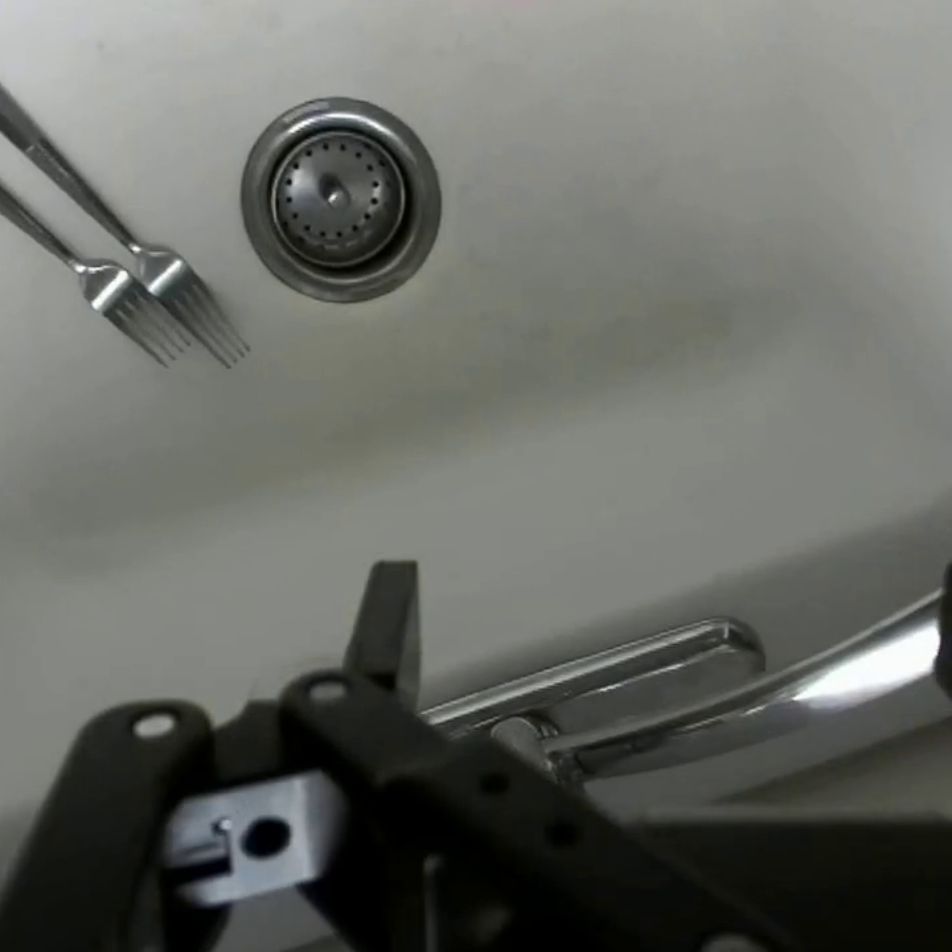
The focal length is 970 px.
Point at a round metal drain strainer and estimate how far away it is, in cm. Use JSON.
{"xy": [340, 193], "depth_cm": 56.3}
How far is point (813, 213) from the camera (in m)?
0.587
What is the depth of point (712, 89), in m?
0.572
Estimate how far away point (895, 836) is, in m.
0.094
